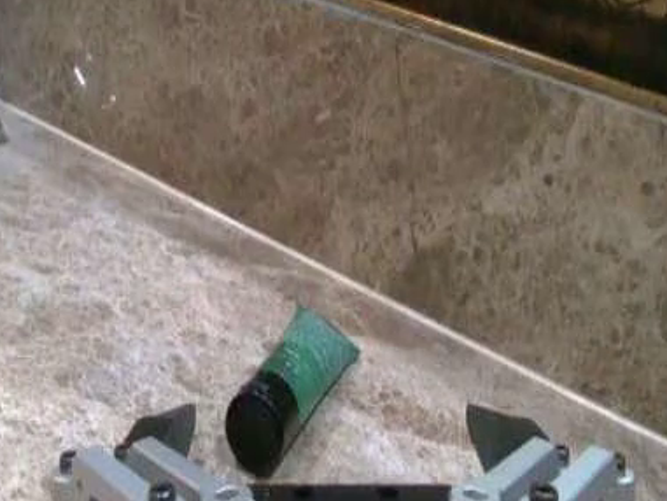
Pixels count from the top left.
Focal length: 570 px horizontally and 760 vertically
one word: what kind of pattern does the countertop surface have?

mottled

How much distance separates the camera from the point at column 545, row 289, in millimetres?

327 millimeters

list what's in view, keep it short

green tube with black cap, gripper fingers, stone-look counter and backsplash

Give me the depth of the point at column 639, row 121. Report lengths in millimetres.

297 millimeters

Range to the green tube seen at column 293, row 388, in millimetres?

225 millimeters

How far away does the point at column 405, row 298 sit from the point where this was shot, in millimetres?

358 millimeters

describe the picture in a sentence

A green tube with a black cap lies on a mottled stone-look counter near a matching backsplash, with a gripper's open fingers at the bottom edge.

